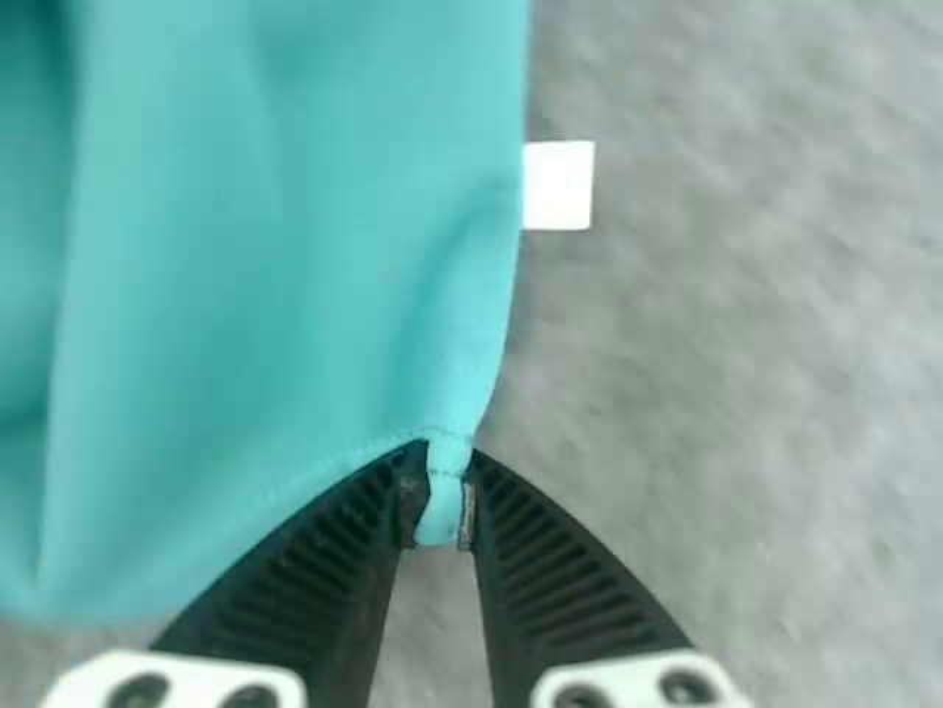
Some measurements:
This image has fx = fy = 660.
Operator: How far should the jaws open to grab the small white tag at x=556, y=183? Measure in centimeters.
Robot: Close to 1.3 centimeters.
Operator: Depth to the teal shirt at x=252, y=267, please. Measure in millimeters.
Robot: Depth: 113 millimeters.
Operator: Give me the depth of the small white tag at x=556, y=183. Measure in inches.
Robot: It's roughly 4.7 inches from the lens.
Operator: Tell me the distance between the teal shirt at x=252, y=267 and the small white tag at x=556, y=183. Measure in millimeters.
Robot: Estimated: 55 millimeters.
